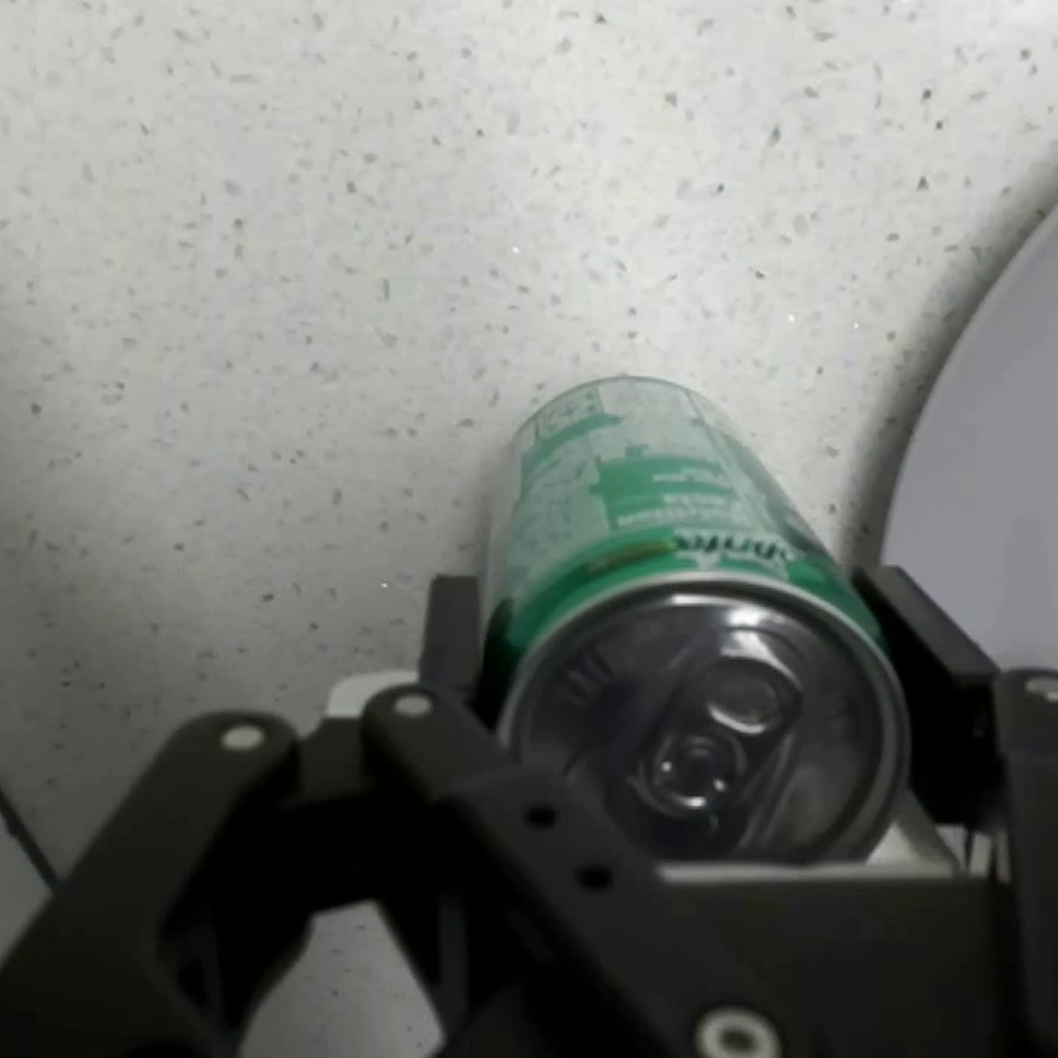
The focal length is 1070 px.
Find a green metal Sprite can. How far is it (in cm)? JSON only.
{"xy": [691, 678], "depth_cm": 13.9}
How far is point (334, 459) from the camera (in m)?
0.26
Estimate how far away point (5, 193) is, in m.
0.24
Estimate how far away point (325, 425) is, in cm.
25.5
